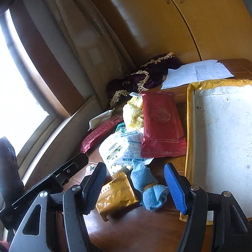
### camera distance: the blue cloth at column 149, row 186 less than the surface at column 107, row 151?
yes

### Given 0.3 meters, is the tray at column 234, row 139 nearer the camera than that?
yes

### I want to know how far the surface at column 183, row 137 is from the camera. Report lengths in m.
The depth is 0.21 meters.

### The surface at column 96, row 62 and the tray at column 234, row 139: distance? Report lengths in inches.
Around 22 inches.

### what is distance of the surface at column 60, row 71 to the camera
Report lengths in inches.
It's about 16 inches away.

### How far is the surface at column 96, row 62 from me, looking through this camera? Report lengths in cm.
Somewhere near 49 centimeters.

